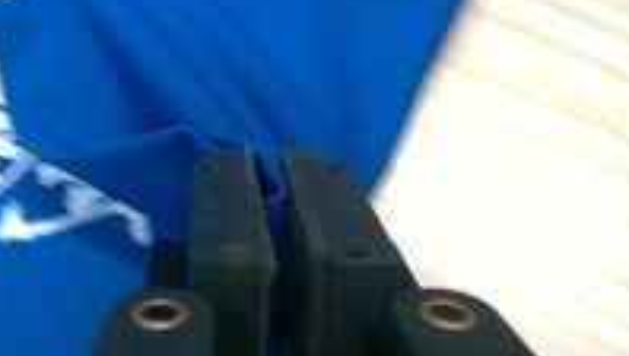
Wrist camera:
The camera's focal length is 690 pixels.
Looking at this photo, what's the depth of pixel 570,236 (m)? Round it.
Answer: 0.16 m, roughly.
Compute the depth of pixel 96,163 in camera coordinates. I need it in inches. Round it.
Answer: The depth is 5 in.
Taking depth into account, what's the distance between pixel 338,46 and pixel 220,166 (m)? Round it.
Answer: I get 0.07 m.
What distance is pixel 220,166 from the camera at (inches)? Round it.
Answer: Around 4 in.
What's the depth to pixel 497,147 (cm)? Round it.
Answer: The depth is 16 cm.
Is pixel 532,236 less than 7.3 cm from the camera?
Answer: no
